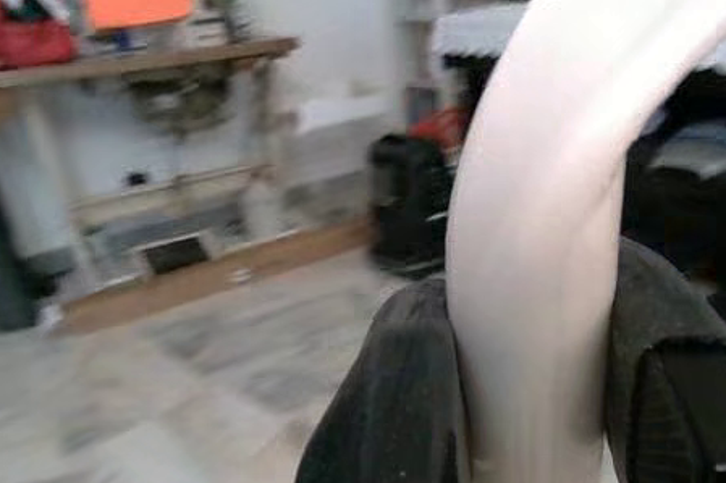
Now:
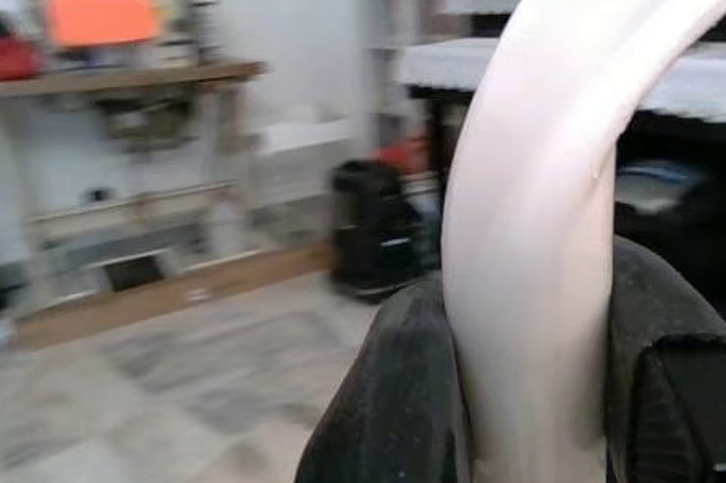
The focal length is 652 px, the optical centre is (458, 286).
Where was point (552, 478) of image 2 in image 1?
on the gripper
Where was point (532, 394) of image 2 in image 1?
moved
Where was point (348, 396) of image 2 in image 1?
on the gripper
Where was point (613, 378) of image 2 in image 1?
on the gripper
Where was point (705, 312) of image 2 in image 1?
on the gripper
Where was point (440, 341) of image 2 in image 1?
on the gripper
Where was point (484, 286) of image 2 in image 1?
moved
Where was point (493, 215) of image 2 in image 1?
moved
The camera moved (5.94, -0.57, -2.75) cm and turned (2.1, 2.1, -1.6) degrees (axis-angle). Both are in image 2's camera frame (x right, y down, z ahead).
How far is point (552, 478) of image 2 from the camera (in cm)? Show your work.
In image 1: it moves with the camera, so can't triangulate
Depth by eye ≈ 8.4 cm
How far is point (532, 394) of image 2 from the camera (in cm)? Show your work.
In image 1: it moved, so can't triangulate
Depth by eye ≈ 7.6 cm
